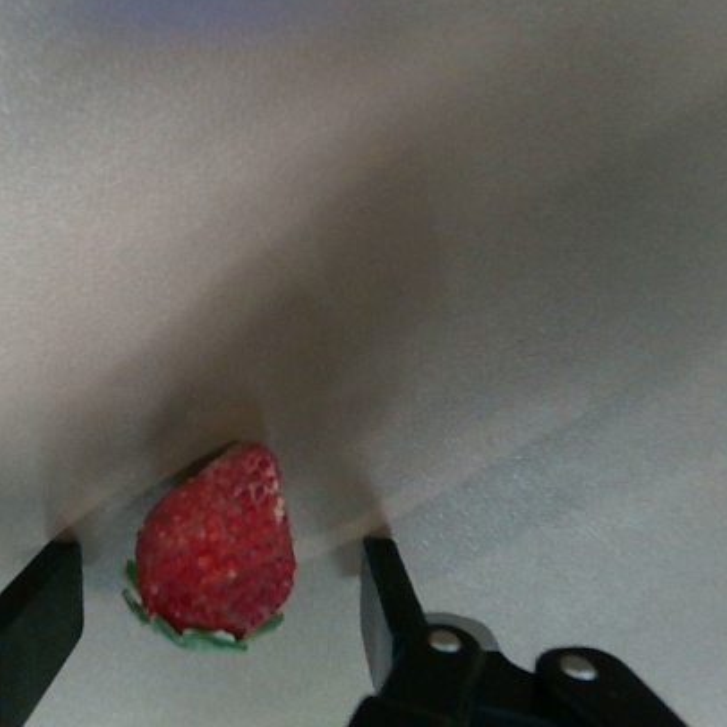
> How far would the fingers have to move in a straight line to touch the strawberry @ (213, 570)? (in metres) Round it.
Approx. 0.05 m.
